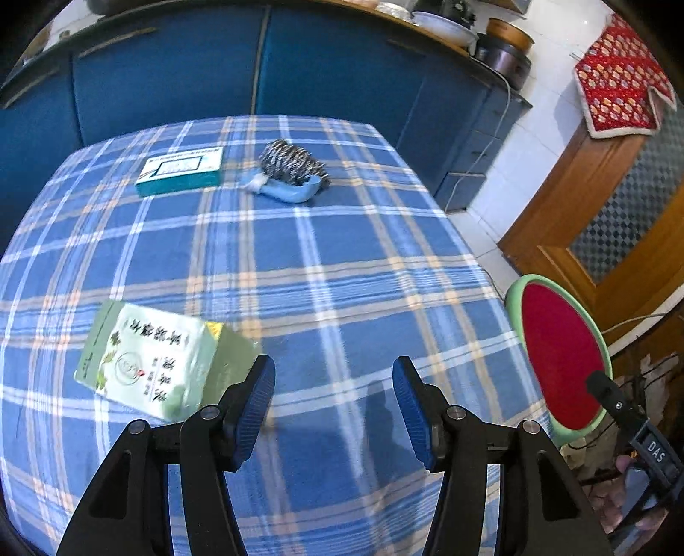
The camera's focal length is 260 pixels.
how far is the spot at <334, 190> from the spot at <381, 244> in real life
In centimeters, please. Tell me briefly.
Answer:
Somewhere around 8.1cm.
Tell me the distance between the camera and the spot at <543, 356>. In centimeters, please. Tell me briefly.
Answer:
36.7cm or so.
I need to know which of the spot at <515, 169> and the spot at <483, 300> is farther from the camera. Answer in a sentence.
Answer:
The spot at <515, 169> is the farther one.
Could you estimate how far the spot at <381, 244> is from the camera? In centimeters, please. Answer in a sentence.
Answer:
It's about 21.9cm away.
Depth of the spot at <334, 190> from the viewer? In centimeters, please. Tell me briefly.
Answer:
25.3cm, roughly.
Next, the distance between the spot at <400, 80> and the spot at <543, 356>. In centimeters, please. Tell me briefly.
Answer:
Estimated: 74.0cm.
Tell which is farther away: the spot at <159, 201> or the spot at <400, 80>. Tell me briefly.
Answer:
Probably the spot at <400, 80>.
